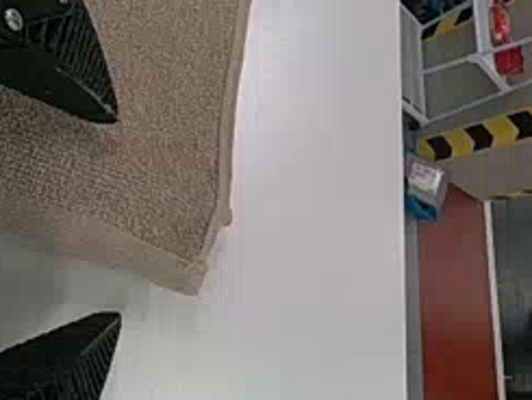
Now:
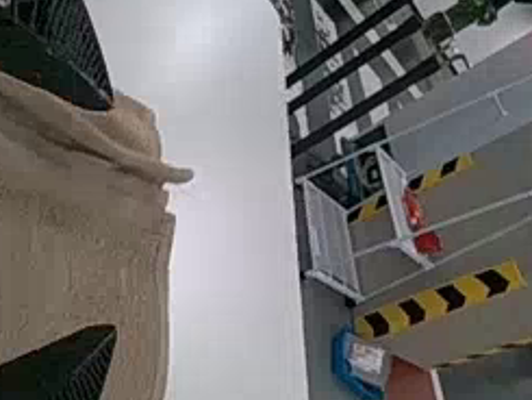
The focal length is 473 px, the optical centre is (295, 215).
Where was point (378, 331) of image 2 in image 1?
[440, 155]
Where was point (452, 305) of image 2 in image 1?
[523, 133]
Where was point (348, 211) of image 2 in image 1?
[424, 27]
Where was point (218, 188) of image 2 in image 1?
out of view
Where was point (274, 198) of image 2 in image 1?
out of view
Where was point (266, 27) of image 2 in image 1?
out of view
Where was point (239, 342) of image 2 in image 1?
[341, 56]
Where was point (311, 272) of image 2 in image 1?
hidden
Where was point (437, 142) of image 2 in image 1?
out of view
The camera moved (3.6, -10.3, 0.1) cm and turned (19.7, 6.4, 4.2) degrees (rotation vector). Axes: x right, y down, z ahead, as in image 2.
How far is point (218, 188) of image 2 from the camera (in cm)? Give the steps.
In image 1: out of view, so can't triangulate
Depth by eye ≈ 48.5 cm
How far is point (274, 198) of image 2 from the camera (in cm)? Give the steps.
In image 1: out of view, so can't triangulate
Depth by eye ≈ 55.7 cm
